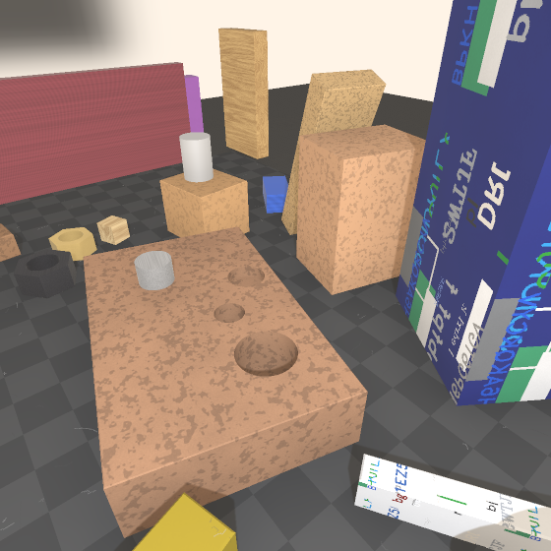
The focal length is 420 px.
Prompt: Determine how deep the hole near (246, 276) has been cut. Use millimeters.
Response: roughly 9 millimetres

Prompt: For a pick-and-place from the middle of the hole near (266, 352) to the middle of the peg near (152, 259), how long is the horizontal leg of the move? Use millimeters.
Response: roughly 100 millimetres

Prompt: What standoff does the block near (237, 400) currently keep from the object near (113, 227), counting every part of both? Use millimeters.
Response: roughly 83 millimetres

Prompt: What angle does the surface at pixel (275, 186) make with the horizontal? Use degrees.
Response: roughly 0°

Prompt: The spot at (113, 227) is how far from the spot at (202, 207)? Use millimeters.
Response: roughly 93 millimetres

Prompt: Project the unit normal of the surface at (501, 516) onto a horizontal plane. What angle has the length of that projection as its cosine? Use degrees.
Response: roughly 90°

